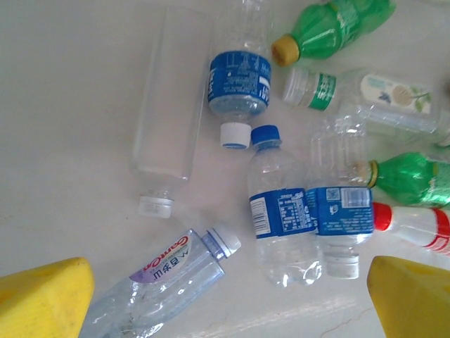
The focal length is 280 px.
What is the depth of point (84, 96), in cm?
29.6
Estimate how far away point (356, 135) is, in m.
0.279
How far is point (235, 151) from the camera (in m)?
0.312
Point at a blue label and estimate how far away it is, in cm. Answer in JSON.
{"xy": [280, 211], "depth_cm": 25.2}
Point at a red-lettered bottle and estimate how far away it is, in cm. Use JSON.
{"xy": [424, 227], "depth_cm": 29.4}
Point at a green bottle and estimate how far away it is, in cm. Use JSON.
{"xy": [416, 179], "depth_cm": 29.0}
